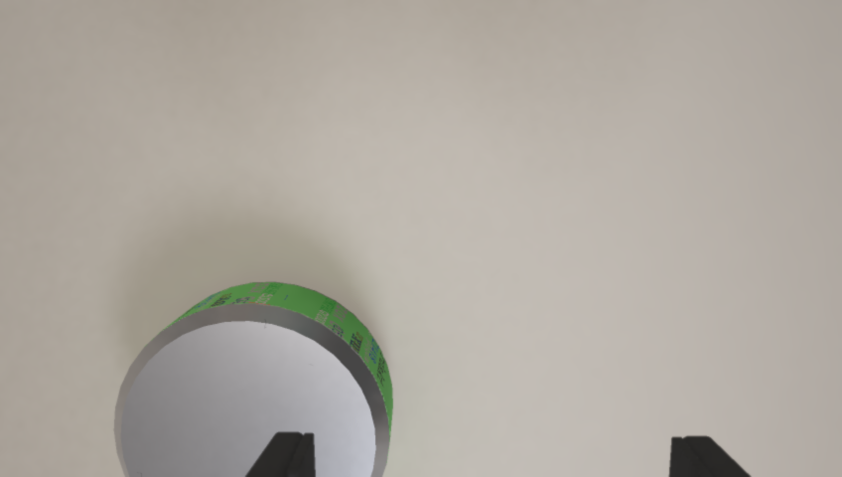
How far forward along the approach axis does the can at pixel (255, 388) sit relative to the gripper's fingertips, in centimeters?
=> approx. 5.1 cm
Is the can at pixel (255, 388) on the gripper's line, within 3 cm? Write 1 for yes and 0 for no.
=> 0
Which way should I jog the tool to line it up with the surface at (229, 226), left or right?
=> left
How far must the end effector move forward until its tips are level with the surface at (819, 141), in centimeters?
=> approx. 9.3 cm
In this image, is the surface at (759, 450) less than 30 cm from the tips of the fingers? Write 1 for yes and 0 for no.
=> 1
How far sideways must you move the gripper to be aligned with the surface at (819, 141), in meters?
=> right: 0.116 m
